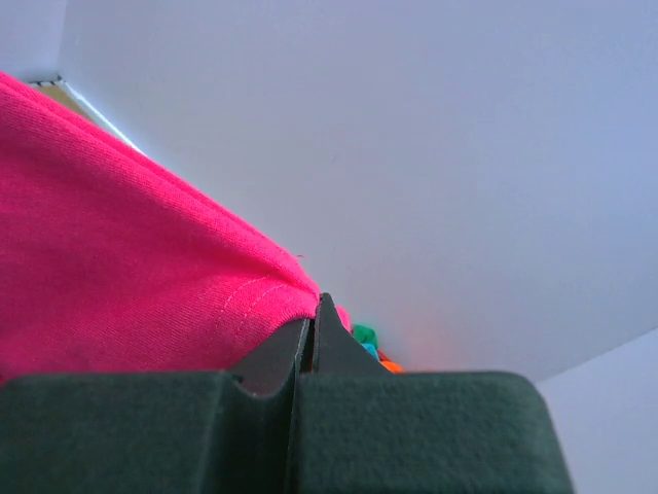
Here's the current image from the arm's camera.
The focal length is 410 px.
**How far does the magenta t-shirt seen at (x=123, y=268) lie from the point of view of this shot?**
The depth is 136 millimeters.

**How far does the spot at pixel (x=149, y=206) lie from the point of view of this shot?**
The depth is 123 millimeters.

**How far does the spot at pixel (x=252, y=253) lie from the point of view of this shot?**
The depth is 124 millimeters.

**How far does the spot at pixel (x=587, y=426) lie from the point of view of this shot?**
The depth is 554 millimeters.

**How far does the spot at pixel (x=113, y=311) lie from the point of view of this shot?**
The depth is 138 millimeters.

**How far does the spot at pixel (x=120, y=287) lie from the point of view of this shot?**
The depth is 138 millimeters.

